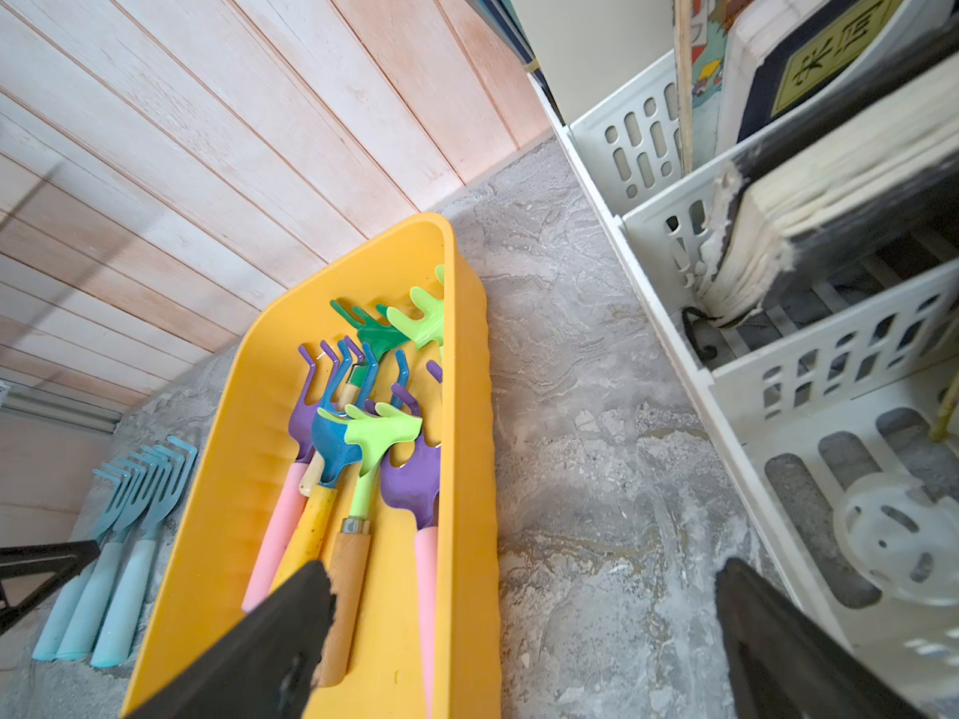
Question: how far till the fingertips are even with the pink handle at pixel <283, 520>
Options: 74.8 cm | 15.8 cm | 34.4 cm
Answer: 15.8 cm

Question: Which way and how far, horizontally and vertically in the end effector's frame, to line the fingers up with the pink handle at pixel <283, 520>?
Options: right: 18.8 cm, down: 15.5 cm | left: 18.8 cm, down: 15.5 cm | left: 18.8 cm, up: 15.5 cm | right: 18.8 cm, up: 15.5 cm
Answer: left: 18.8 cm, down: 15.5 cm

